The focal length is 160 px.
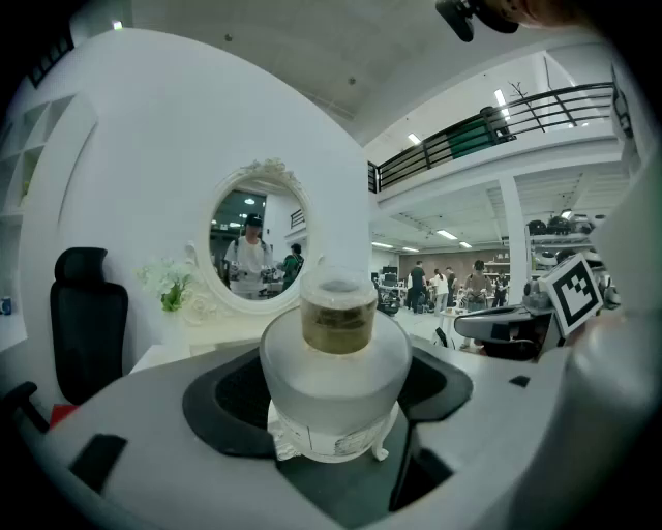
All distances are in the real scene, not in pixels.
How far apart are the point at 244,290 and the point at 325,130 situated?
103.5 centimetres

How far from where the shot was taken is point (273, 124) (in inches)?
24.15

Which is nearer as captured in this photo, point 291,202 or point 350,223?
point 291,202

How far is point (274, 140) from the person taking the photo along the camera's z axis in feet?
2.039

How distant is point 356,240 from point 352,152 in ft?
2.096

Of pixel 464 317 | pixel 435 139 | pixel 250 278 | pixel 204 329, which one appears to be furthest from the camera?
pixel 435 139

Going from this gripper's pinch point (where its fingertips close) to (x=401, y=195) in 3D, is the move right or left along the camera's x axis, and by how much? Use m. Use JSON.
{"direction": "right", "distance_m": 1.276}

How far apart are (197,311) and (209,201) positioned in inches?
16.51

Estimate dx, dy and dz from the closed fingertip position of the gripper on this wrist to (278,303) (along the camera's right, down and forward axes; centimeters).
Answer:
(-24.2, 11.6, 53.9)

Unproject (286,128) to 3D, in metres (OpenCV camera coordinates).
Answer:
(-0.247, -0.723, 0.655)

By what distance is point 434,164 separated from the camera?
2.301 meters

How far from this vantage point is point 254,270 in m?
0.631

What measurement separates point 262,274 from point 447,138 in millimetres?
3642

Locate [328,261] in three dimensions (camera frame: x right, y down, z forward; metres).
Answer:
(-0.022, -0.019, 0.821)

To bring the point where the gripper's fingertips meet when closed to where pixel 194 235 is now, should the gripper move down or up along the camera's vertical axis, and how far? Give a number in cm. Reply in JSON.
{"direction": "up", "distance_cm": 16.2}

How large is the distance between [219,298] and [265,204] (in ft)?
1.466

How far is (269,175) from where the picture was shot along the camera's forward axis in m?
0.623

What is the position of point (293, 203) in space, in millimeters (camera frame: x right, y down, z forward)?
(-193, -303, 726)

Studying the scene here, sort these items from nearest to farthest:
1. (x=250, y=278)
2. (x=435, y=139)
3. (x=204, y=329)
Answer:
(x=204, y=329)
(x=250, y=278)
(x=435, y=139)

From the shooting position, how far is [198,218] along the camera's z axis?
46.8cm

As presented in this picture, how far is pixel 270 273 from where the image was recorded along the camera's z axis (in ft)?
2.192

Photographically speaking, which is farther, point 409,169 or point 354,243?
point 409,169

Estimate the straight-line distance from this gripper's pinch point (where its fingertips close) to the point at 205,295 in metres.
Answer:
0.615

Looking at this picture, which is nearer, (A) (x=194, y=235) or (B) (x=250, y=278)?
(A) (x=194, y=235)

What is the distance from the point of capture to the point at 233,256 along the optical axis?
580 mm

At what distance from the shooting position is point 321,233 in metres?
0.785

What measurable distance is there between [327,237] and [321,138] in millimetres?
625
